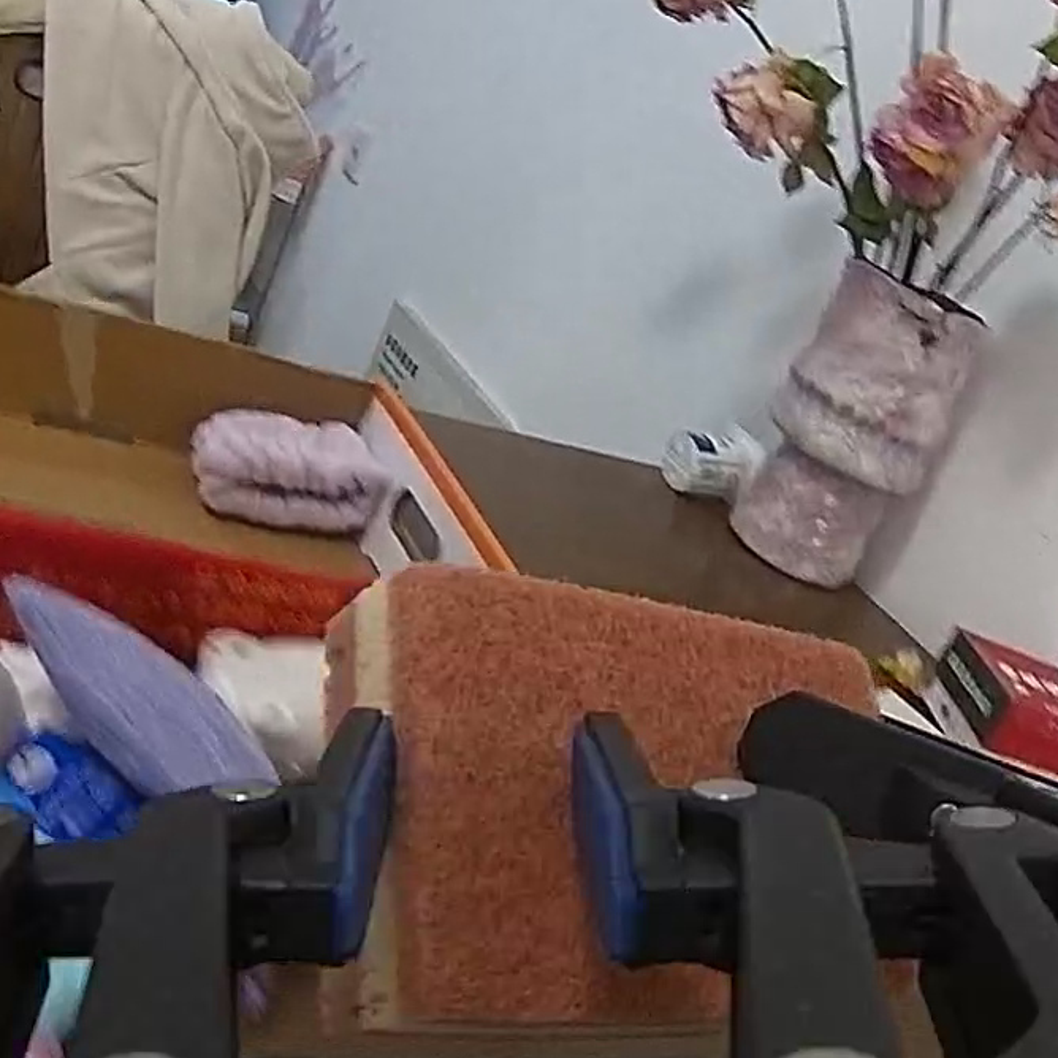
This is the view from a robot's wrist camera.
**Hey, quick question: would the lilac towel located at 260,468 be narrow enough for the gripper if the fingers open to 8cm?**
yep

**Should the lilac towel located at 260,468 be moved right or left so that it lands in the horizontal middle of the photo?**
right

